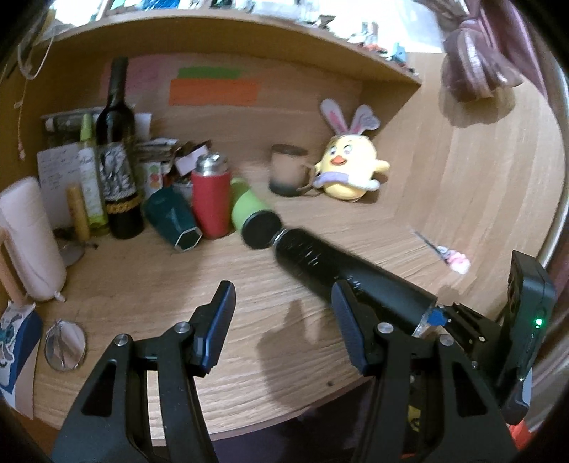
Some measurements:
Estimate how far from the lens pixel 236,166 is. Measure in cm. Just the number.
52.8
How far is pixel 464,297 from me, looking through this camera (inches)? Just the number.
10.7
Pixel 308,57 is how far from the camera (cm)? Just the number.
36.3
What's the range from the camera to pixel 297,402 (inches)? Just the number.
5.7
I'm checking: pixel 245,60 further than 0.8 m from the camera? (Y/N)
N
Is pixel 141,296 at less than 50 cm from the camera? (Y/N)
Y
